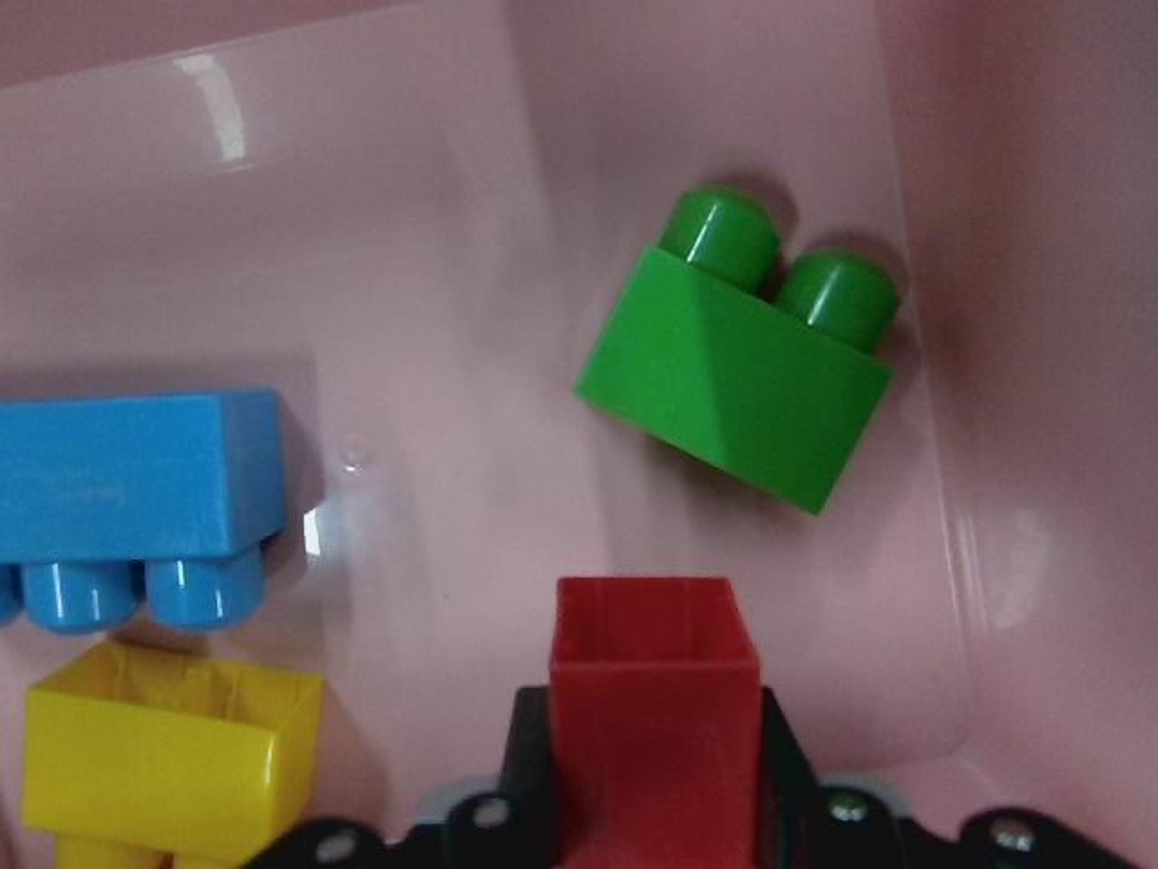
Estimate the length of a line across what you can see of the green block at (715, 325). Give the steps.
Physical size ≈ 6.1 cm
Edges: (628, 282), (874, 405)
Apparent size = √((874 − 628)² + (405 − 282)²) = 275 px
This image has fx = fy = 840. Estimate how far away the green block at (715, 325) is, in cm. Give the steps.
Depth = focal length × physical size / apparent size = 840 × 6.1 / 275 = 18.6 cm
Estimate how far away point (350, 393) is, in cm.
22.1
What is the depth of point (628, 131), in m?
0.21
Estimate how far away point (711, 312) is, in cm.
18.6
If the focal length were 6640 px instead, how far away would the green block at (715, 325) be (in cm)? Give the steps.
Depth = focal length × physical size / apparent size = 6640 × 6.1 / 275 = 147.3 cm
